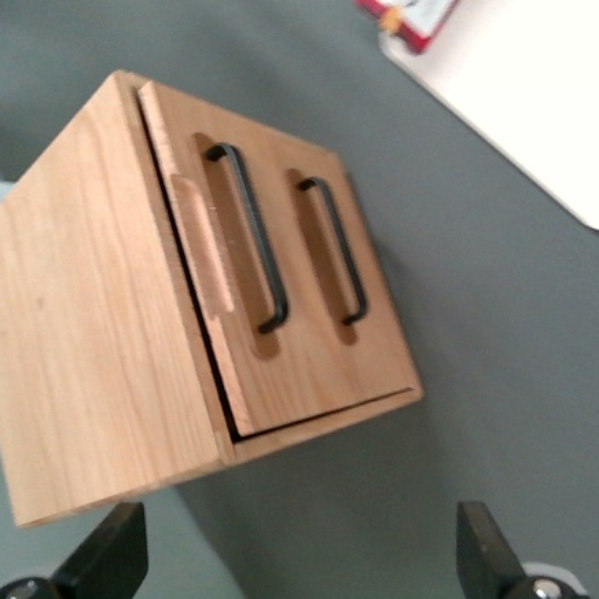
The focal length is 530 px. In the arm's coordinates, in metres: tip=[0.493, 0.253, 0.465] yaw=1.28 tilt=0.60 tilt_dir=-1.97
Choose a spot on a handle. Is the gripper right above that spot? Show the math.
Handle: at (220, 150)
Spot straight below the gripper: (585, 350)
Gap right in the picture ≈ -0.239 m
Gap up in the picture ≈ 0.187 m
Picture right, in the arm's axes = (cos(yaw), sin(yaw)) = (cos(1.28), sin(1.28)) = (0.287, 0.958)
Picture up, in the arm's axes = (-sin(yaw), cos(yaw)) = (-0.958, 0.287)
Move = gap right × picture right + gap up × picture up = -0.239 × (0.287, 0.958) + 0.187 × (-0.958, 0.287) = (-0.248, -0.175) m
Goal = tip + move = (0.493, 0.253) + (-0.248, -0.175) = (0.245, 0.078) m
Distance to move = √((-0.248)² + (-0.175)²) = 0.304 m
Lined up (within 0.02 m)? 0.304 ≥ 0.02, so no
